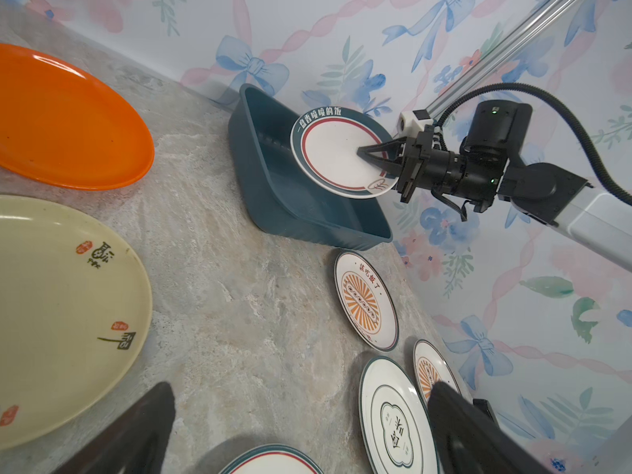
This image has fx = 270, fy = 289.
Is the blue-rimmed plate at x=330, y=130 positioned to the left or right of the gripper in this frame?
right

please estimate depth for the yellow plate at x=43, y=295
0.191 m

The yellow plate at x=43, y=295 is on the left or the right of the end effector?
left

need to line up on the orange plate at x=24, y=107, how much each way
0.251 m left / 0.083 m up

What's the approach-axis offset to the orange plate at x=24, y=107 from the fingertips?
0.209 m

